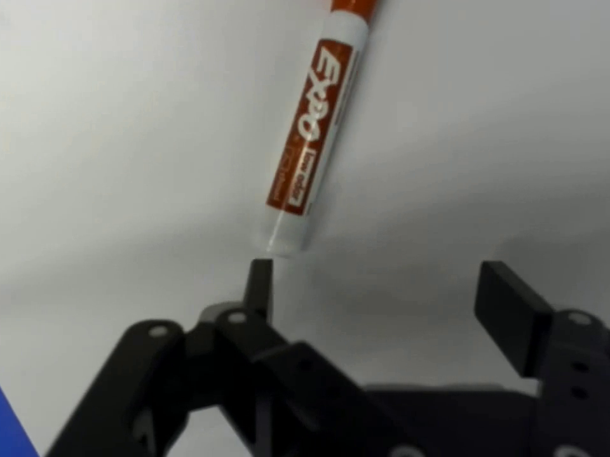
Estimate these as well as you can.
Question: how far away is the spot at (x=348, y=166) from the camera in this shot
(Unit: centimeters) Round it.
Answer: I'd say 19cm.

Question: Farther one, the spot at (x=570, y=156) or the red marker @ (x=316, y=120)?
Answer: Probably the spot at (x=570, y=156).

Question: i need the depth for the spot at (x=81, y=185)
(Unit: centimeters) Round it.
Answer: Roughly 17cm.

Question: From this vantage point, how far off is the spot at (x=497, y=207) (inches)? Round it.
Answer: Maybe 8in.

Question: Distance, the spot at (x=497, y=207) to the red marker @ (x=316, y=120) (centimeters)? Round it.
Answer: Approximately 9cm.

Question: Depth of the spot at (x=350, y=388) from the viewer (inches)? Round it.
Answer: Its depth is about 3in.

